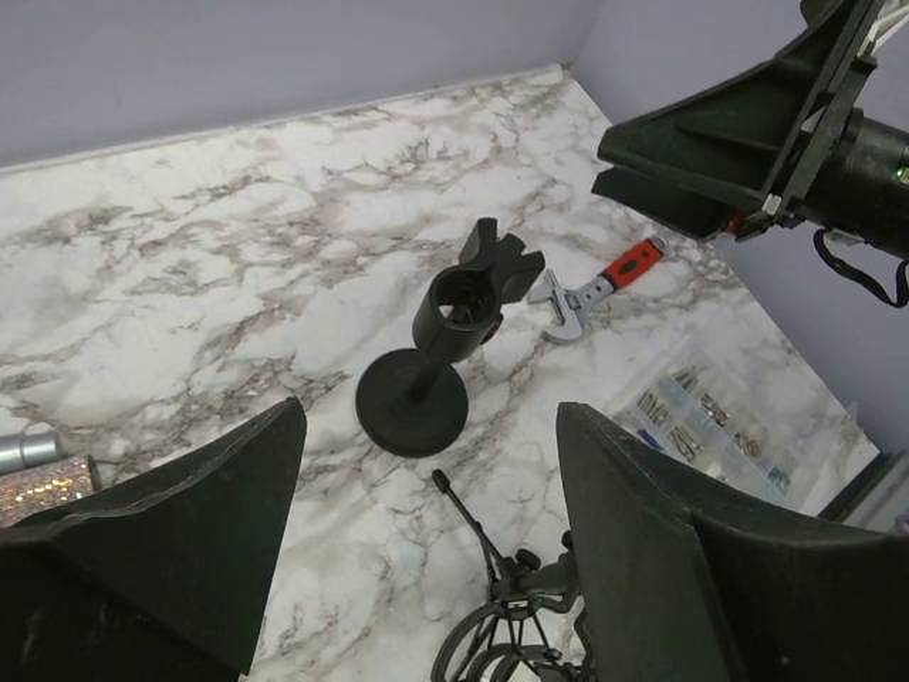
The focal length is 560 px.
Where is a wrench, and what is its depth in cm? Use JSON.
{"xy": [573, 304], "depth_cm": 64.7}
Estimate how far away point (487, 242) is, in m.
0.352
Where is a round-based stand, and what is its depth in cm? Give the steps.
Pixel: (412, 418)
Endpoints: (359, 381), (461, 428)
Apparent size = sqrt((461 - 359)^2 + (428 - 381)^2) = 112 px
Actual size: about 10.7 cm
Distance from the camera = focal length * actual size / apparent size = 560 * 10.7 / 112 = 53.5 cm
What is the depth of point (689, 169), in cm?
26.6
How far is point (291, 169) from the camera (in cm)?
63.3
